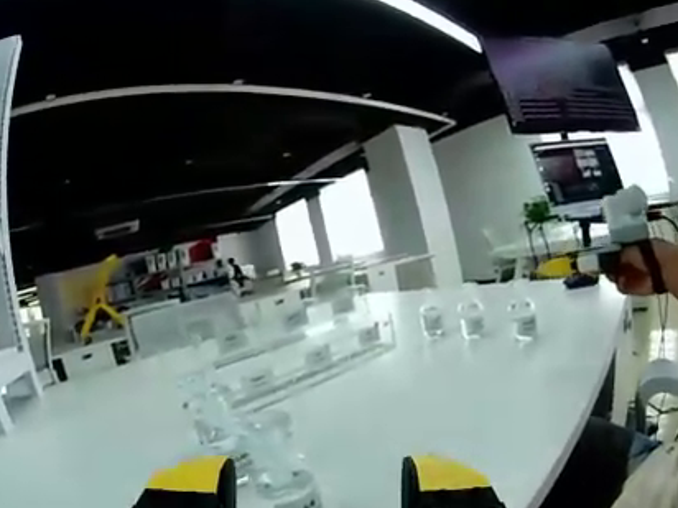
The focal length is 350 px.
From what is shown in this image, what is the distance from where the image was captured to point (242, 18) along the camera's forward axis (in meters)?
2.21

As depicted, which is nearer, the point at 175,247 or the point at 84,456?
the point at 84,456

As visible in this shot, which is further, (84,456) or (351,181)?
(351,181)

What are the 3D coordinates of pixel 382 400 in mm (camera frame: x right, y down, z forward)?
(57, 183, 409)

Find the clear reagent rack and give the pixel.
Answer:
(298, 350)

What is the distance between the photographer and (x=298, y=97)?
361.1 cm

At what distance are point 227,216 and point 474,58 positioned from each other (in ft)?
15.21

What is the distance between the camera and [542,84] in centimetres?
86.2

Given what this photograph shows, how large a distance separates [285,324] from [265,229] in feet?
17.02

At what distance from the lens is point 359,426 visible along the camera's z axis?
0.35 meters

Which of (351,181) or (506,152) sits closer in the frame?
(506,152)

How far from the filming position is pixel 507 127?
468.2 centimetres

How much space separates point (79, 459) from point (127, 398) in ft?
0.96

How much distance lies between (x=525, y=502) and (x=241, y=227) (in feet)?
18.66

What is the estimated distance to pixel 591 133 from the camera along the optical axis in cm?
92.6

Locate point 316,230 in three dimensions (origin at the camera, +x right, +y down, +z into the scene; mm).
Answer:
(-351, -369, 5540)

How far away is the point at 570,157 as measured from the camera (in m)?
0.93

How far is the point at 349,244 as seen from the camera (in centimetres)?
555.9
